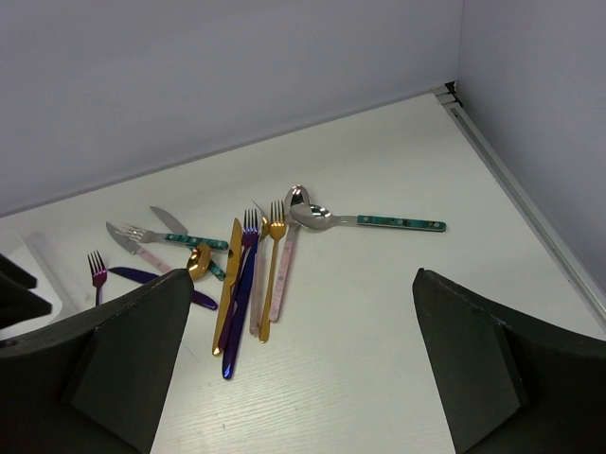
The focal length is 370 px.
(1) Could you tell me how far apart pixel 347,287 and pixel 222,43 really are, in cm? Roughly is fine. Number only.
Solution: 42
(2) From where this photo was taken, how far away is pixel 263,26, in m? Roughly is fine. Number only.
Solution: 0.56
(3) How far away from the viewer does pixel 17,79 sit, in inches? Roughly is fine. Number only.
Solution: 23
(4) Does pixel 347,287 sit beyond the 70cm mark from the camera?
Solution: No
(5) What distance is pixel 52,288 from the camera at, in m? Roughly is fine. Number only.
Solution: 0.58
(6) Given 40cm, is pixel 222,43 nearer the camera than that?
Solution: No
